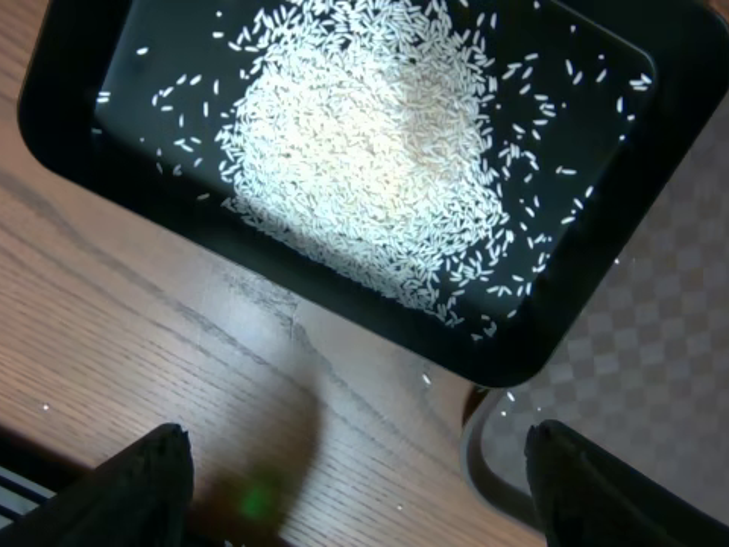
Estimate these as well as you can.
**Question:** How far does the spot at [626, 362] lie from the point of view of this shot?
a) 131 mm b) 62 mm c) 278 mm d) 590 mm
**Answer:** c

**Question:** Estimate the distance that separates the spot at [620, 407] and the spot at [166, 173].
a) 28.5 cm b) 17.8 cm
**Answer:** a

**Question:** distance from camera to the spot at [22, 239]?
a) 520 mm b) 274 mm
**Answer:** b

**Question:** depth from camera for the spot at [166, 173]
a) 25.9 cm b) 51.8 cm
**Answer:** a

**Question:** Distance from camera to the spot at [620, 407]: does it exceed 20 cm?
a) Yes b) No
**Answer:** a

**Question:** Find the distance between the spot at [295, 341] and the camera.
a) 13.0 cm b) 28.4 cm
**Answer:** b

